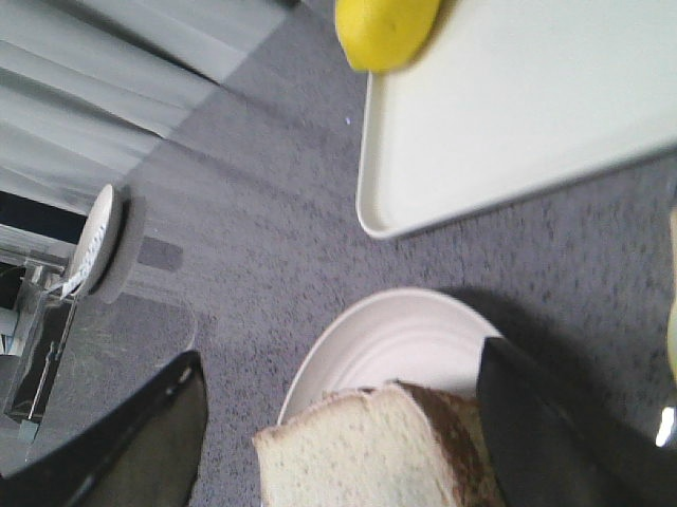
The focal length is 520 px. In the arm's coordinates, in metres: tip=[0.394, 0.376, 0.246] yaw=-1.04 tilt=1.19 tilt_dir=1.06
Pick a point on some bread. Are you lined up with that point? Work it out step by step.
Bread: at (398, 444)
Spot straight below the gripper: (638, 450)
Offset right in the picture ≈ -0.059 m
Offset up in the picture ≈ 0.006 m
Picture right, in the arm's axes = (cos(yaw), sin(yaw)) = (cos(-1.04), sin(-1.04)) = (0.506, -0.862)
Picture up, in the arm's axes = (-sin(yaw), cos(yaw)) = (0.862, 0.506)
Move = offset right × picture right + offset up × picture up = -0.059 × (0.506, -0.862) + 0.006 × (0.862, 0.506) = (-0.025, 0.054) m
Goal = tip + move = (0.394, 0.376) + (-0.025, 0.054) = (0.369, 0.430) m
Length of the move = √((-0.025)² + 0.054²) = 0.060 m
Lined up (within 0.02 m)? 0.060 ≥ 0.02, so no
